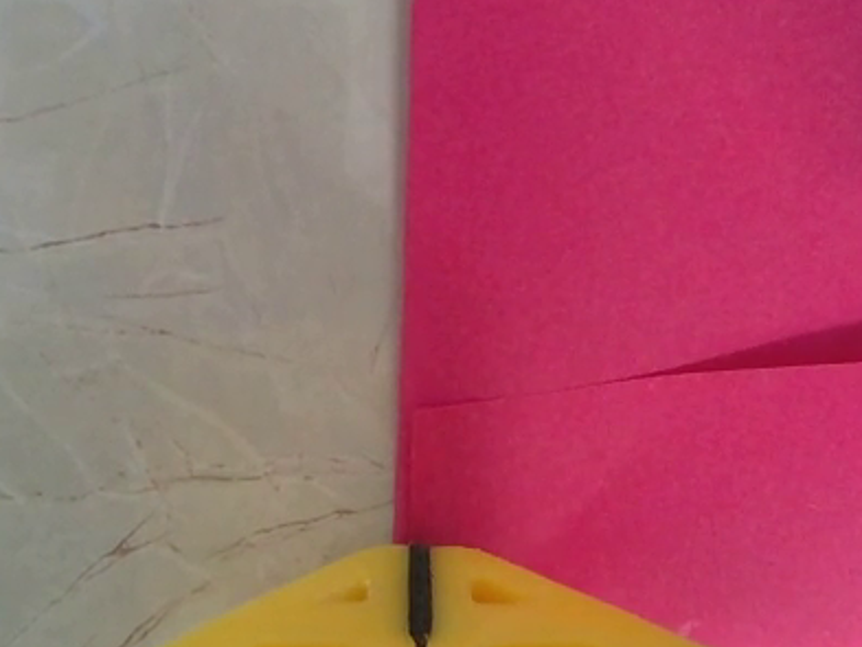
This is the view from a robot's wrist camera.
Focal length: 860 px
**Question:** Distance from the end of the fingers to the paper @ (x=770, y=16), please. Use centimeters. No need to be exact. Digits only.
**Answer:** 7

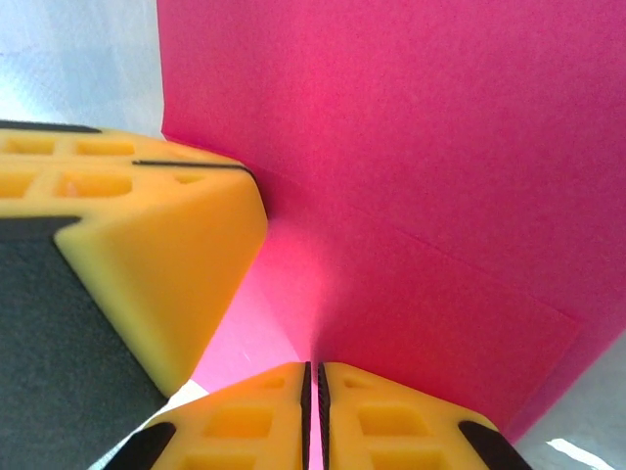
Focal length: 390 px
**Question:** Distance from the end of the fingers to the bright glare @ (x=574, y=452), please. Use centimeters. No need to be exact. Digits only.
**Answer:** 5

